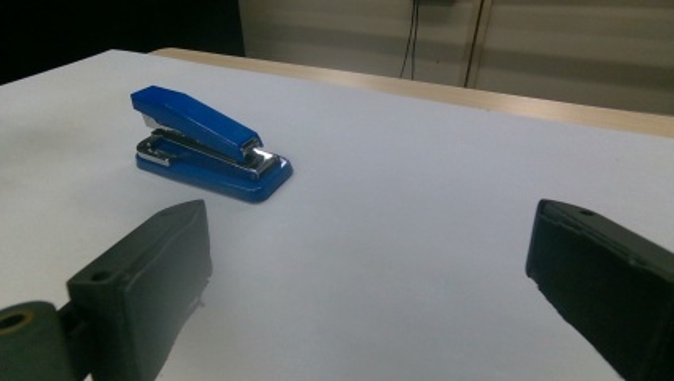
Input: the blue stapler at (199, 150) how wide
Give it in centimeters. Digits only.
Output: 5.7
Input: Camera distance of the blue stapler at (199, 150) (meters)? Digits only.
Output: 0.264
